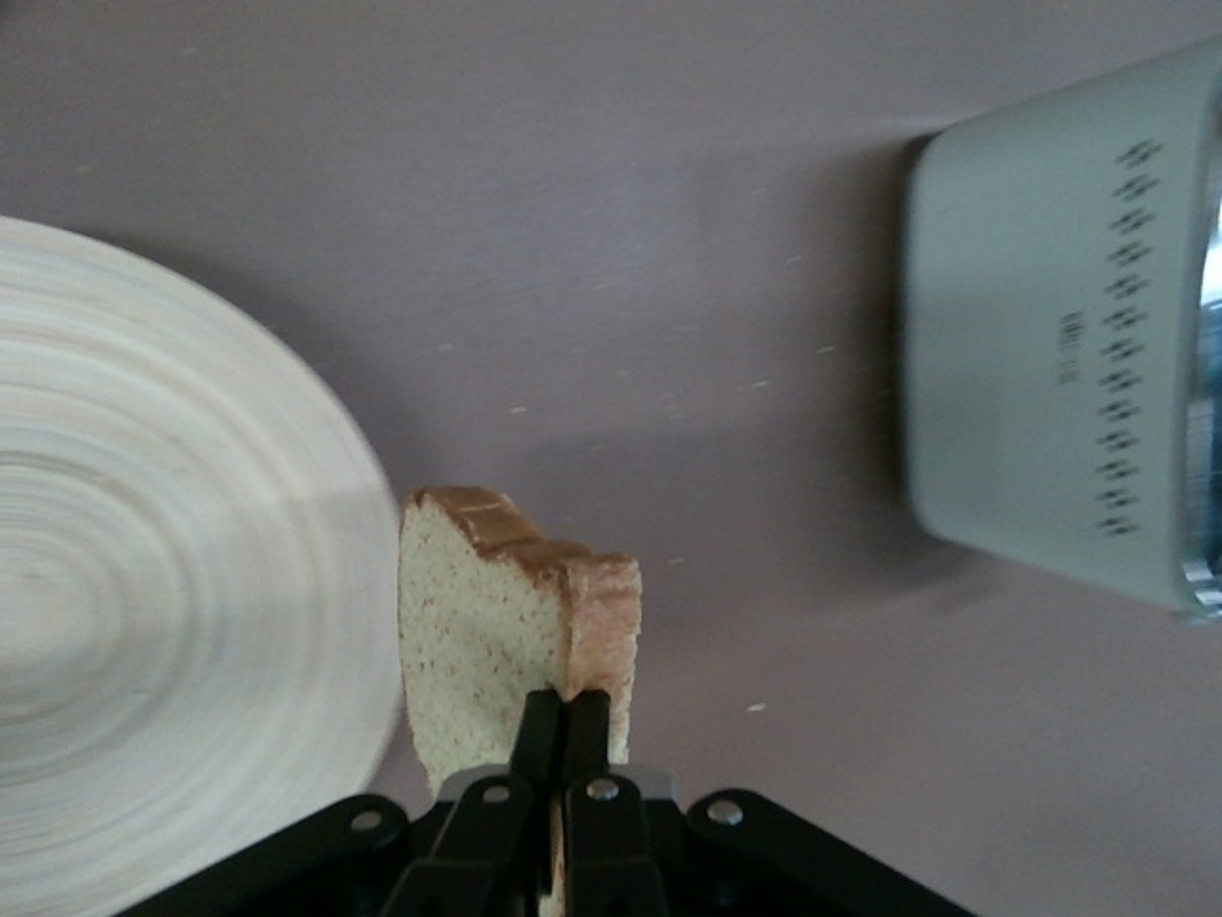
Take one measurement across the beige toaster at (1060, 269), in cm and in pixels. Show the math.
Real size: about 23.3 cm
Endpoints: (1060, 90), (1060, 574)
Size in the image = 574 - 90 = 484 px
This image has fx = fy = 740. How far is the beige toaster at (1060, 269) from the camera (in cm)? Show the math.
Distance = focal length * real size / size in the image = 740 * 23.3 / 484 = 35.6 cm
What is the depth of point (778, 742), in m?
0.46
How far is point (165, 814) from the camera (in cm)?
31.3
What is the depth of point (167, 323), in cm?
27.3
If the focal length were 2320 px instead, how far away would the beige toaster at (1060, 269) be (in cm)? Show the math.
Distance = focal length * real size / size in the image = 2320 * 23.3 / 484 = 111.7 cm
